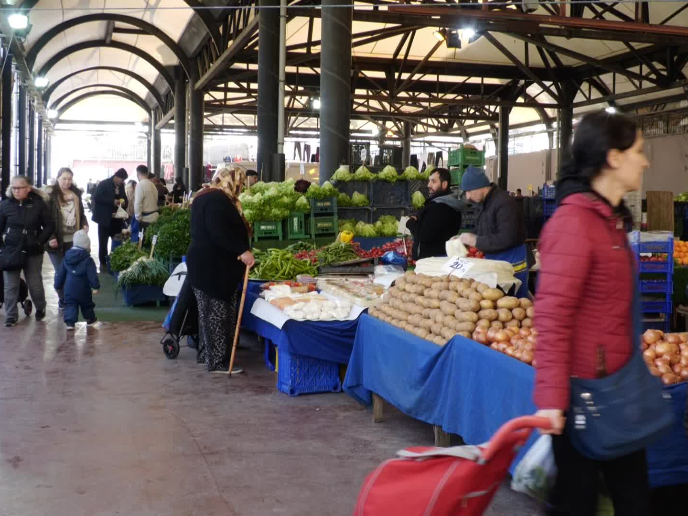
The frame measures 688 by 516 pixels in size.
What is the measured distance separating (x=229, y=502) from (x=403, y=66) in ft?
60.6

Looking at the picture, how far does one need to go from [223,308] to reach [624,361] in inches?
185

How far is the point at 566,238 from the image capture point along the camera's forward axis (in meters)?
2.17

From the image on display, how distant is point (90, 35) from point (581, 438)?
25500mm

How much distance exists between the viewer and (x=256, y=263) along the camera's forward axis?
24.4ft

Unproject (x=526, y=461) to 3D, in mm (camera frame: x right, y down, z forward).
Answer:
(484, 540, 2240)

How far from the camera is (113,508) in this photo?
3808mm

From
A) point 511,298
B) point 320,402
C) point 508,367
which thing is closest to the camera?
point 508,367

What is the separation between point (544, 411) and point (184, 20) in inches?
831

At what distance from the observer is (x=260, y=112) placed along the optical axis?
1343 centimetres

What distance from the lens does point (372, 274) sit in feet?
24.6

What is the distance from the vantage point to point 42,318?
9.38 m

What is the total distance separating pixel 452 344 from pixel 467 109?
2815 centimetres

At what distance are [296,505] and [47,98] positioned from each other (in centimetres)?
3280

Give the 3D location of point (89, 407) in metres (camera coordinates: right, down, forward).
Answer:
(-1.64, 0.97, 5.58)

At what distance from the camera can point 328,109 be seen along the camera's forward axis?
10570mm

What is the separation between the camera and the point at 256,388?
6216mm

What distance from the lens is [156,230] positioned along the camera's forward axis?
10.5m

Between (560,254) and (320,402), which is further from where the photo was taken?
(320,402)

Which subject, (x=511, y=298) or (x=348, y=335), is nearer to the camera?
(x=511, y=298)

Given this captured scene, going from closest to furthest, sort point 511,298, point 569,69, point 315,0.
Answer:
point 511,298, point 315,0, point 569,69

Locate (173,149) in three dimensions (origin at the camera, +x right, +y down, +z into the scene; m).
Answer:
(-10.00, -6.38, 50.54)

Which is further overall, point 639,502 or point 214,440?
point 214,440
